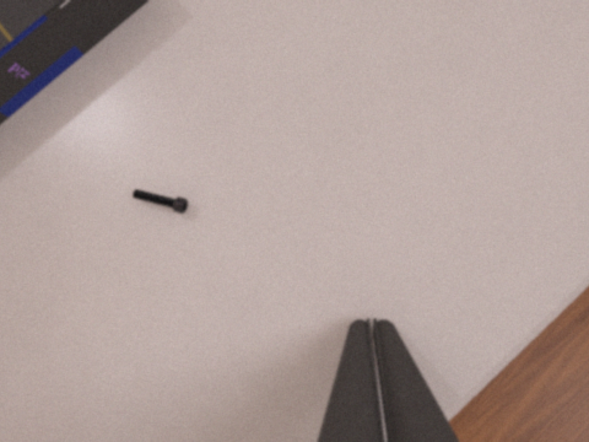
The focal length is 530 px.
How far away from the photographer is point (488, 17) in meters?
0.152

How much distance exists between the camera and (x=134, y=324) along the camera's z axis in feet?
0.485

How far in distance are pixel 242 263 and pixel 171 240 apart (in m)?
0.022

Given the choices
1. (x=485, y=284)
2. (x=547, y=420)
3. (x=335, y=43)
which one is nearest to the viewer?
(x=485, y=284)

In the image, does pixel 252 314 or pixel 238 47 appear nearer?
pixel 252 314

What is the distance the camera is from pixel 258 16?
0.167m

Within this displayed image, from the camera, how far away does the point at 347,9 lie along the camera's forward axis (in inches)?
6.37

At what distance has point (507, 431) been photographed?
71.5 centimetres

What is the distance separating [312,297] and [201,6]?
101mm

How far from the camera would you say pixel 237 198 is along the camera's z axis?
0.152m

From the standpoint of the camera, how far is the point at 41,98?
17.3 cm

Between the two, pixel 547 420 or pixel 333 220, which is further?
pixel 547 420

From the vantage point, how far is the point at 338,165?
149 mm

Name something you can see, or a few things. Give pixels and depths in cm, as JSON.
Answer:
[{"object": "bolt", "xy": [162, 200], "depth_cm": 15.2}]

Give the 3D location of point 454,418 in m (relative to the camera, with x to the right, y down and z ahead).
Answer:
(0.225, 0.276, 0.732)

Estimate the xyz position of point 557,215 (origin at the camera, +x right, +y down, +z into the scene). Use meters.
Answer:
(0.068, -0.001, 0.135)

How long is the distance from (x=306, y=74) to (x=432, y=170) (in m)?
0.048

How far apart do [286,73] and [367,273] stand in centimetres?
6.6
